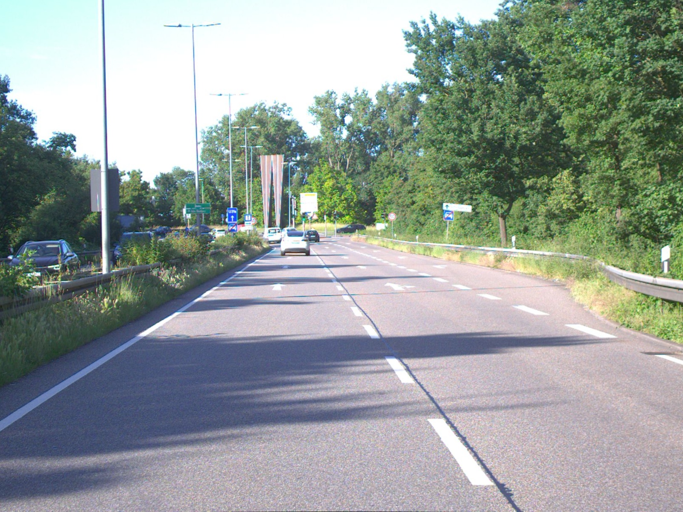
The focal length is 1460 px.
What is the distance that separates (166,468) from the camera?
9.33 metres

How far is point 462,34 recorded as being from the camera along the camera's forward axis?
67359 mm

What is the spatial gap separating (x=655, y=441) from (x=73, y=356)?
9.12 m

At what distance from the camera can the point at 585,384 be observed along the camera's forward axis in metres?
14.4

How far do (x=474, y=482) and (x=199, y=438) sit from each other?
2.55 m

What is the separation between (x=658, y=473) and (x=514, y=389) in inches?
190

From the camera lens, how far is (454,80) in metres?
70.4

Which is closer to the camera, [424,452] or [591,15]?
[424,452]

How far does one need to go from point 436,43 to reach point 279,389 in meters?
55.6

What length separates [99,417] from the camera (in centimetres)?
1184

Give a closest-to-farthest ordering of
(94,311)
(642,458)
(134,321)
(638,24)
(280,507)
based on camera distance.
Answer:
1. (280,507)
2. (642,458)
3. (94,311)
4. (134,321)
5. (638,24)

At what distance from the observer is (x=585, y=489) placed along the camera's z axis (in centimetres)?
865

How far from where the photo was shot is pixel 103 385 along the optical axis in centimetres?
1433

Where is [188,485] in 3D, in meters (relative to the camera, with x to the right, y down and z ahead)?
(-0.92, 1.36, 8.74)

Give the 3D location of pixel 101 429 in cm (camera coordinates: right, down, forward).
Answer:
(-181, 130, 1104)

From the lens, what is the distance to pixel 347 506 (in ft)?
26.5

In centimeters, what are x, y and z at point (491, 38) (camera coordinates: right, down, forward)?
(677, -977, 6623)

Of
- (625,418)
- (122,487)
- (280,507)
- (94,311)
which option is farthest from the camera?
(94,311)

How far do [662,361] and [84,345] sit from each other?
23.9 feet

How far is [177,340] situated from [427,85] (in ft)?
166

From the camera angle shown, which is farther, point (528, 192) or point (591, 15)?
point (528, 192)

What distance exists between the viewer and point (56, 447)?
1020 cm

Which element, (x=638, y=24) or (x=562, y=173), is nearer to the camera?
(x=638, y=24)
